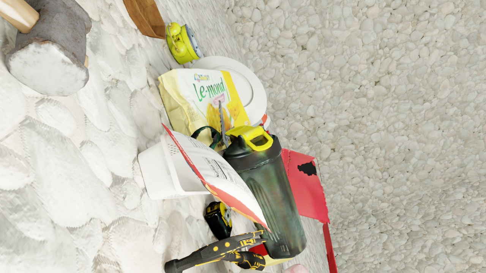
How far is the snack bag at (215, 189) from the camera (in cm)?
43.4
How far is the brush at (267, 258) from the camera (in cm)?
81.4
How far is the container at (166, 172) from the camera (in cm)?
48.7
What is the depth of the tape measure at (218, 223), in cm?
61.6
